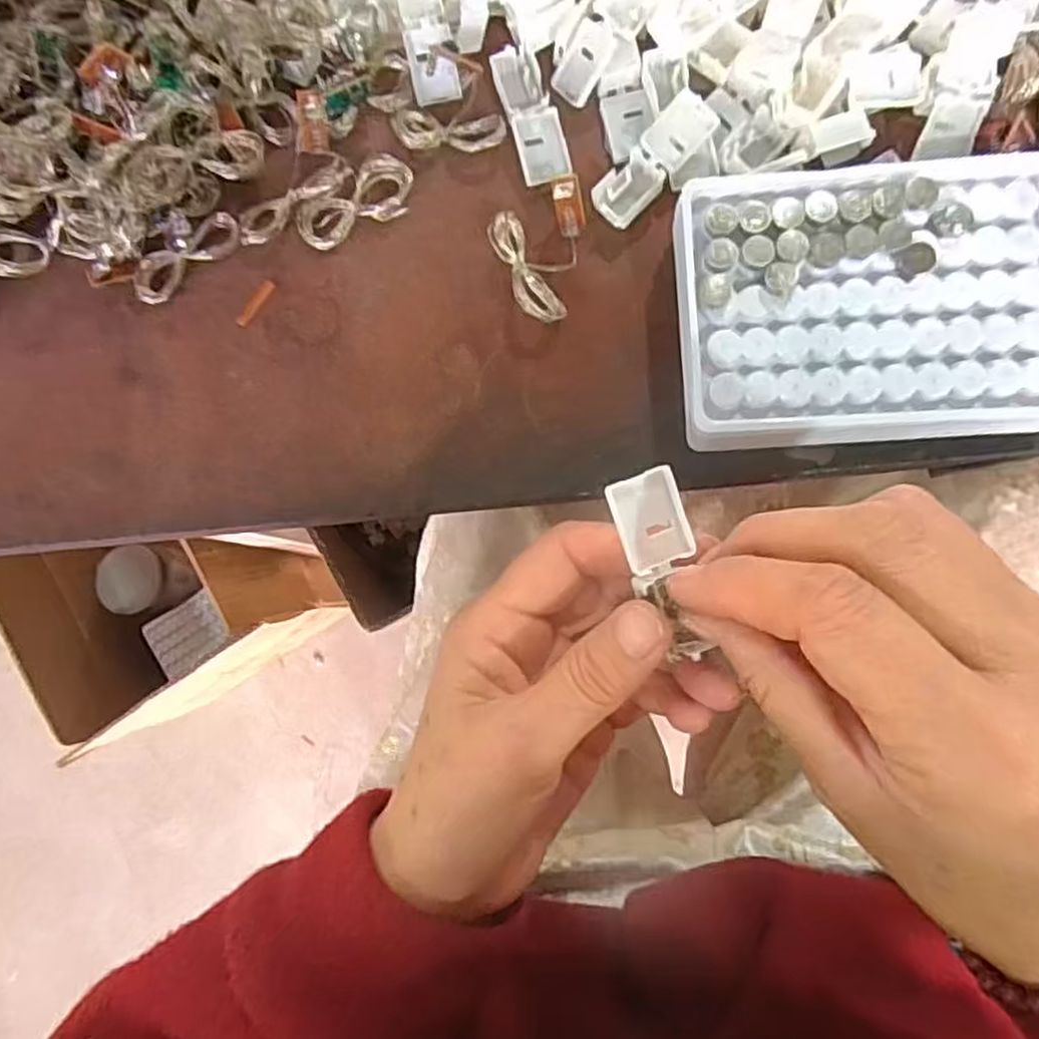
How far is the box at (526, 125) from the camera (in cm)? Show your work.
Edges: (507, 45), (552, 183)
Physical size ≈ 6.0 cm
Size in pixels = √((552 - 507)² + (183 - 45)²) = 145 px
Focal length ≈ 730 px
Depth = focal length × physical size / size in pixels = 730 × 6.0 / 145 = 30.2 cm
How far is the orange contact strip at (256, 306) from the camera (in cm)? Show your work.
Edges: (272, 281), (239, 326)
Physical size ≈ 2.4 cm
Size in pixels = √((272 - 239)² + (326 - 281)²) = 56 px
Depth = focal length × physical size / size in pixels = 730 × 2.4 / 56 = 31.3 cm
